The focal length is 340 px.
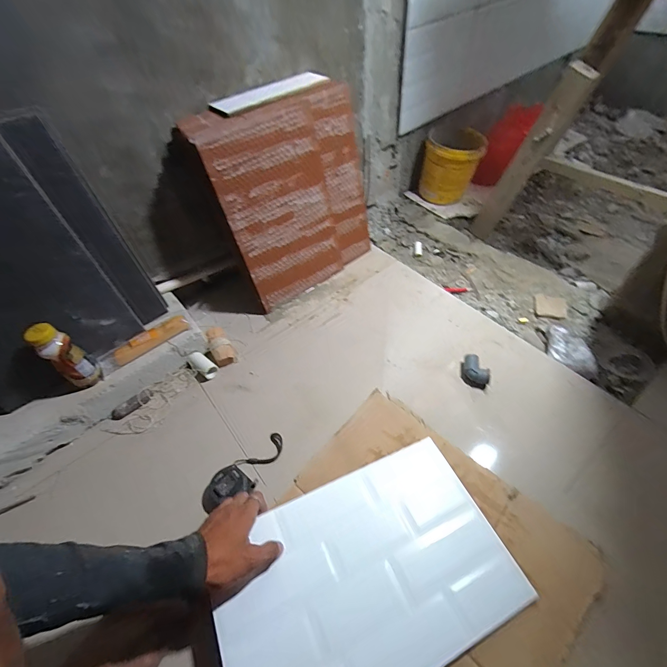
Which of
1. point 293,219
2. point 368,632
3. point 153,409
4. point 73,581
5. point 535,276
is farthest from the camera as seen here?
point 535,276

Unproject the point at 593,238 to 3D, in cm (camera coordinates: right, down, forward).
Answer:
(84.9, -31.0, 112.3)

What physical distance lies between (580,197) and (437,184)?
549mm

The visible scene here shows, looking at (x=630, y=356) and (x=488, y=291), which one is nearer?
(x=630, y=356)

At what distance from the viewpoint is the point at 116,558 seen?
1.248ft

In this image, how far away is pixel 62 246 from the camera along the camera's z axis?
0.591 m

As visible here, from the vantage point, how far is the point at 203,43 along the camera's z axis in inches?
25.93

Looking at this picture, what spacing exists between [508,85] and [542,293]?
0.900m

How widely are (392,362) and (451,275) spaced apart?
0.404 metres

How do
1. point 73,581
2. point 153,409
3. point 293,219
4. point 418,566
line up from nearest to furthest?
point 73,581, point 418,566, point 153,409, point 293,219

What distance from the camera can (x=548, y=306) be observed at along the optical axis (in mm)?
849

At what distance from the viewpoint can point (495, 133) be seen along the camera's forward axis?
1152mm

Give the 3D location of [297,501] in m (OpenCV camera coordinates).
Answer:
(-0.056, 0.262, 0.538)

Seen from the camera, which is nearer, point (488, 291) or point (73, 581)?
point (73, 581)

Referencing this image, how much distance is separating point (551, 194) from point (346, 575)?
139.4 cm

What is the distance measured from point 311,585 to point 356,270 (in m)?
0.708

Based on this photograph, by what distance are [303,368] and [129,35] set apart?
2.108 ft

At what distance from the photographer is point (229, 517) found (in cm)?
47.4

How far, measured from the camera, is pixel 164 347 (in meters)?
0.729

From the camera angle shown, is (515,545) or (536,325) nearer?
(515,545)

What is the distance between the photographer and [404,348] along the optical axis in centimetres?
76.7

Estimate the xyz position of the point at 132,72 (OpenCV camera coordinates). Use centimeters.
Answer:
(-35.2, -45.8, 60.5)

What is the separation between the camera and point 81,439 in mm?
683
